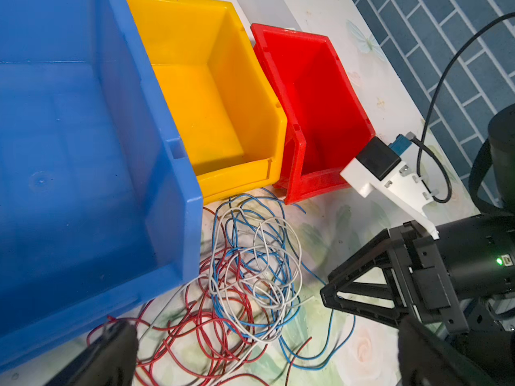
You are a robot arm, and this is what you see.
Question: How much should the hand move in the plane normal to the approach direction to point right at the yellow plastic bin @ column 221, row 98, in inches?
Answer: left 2.1 / up 0.4

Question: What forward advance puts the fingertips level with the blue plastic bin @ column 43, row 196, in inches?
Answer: 4.6

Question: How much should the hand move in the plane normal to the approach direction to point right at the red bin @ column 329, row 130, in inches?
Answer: right 3.3 / down 1.3

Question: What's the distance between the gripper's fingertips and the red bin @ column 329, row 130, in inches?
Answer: 11.5

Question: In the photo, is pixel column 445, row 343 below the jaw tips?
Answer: yes

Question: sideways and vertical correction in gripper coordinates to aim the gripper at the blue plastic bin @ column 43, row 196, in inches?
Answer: left 6.7 / down 1.0

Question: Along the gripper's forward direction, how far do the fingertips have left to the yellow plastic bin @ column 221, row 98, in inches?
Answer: 10.3

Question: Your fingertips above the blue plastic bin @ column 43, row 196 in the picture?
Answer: no

